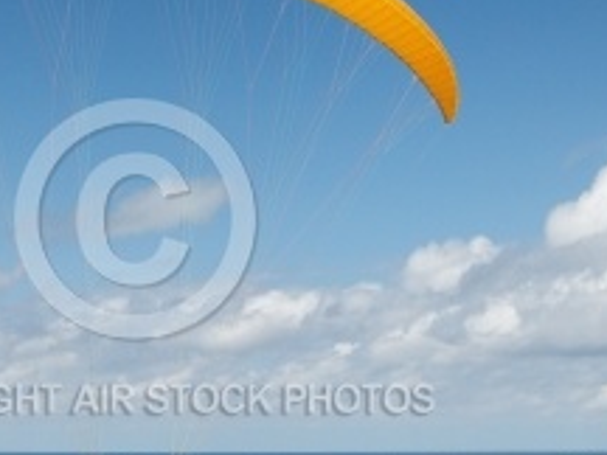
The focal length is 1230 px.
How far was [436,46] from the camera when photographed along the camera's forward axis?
59.1ft

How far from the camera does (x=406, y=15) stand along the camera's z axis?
681 inches

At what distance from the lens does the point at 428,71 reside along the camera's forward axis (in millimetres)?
18401

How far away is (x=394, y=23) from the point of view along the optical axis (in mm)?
17451
